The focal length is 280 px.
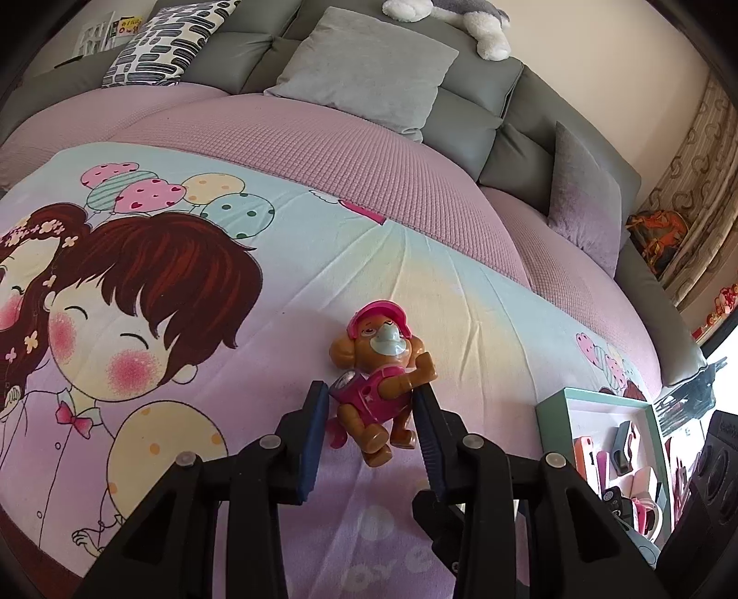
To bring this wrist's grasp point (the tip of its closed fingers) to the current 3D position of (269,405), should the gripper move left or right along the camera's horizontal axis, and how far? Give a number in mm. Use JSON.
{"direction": "left", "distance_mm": 46}

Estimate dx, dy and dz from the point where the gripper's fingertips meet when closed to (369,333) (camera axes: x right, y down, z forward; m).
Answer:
(0.001, -0.027, 0.007)

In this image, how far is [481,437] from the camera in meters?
0.08

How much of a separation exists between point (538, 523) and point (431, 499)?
0.05 meters

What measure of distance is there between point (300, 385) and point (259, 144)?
331 millimetres

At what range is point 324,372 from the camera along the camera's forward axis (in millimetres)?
146

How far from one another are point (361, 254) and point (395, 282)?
1.39 inches

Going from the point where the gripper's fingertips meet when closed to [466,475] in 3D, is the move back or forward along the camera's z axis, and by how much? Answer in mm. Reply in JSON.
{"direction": "back", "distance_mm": 62}

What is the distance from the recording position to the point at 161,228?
153 mm

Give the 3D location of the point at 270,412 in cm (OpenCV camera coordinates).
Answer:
(-4.6, 4.5, 12.3)

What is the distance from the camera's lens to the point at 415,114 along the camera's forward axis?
561mm

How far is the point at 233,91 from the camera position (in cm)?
59.4

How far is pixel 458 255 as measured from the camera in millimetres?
294

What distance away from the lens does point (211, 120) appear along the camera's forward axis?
1.043 feet

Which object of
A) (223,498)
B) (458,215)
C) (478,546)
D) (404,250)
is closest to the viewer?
(478,546)

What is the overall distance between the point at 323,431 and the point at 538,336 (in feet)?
0.81

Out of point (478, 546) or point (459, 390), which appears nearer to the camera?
point (478, 546)

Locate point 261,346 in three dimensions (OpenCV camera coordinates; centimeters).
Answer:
(-5.5, 1.5, 13.9)

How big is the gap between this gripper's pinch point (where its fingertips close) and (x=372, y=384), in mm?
14

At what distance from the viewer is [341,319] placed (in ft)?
0.56

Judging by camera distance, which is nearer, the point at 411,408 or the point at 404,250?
the point at 411,408

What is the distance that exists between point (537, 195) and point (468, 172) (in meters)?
0.24

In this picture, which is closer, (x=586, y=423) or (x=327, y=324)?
(x=327, y=324)

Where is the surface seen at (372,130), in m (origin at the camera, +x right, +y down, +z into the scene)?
(0.010, -0.388, 0.496)

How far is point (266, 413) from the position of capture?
0.12m

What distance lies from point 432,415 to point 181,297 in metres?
0.14

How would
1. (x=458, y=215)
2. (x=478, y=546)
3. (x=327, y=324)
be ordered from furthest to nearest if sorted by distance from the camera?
(x=458, y=215)
(x=327, y=324)
(x=478, y=546)
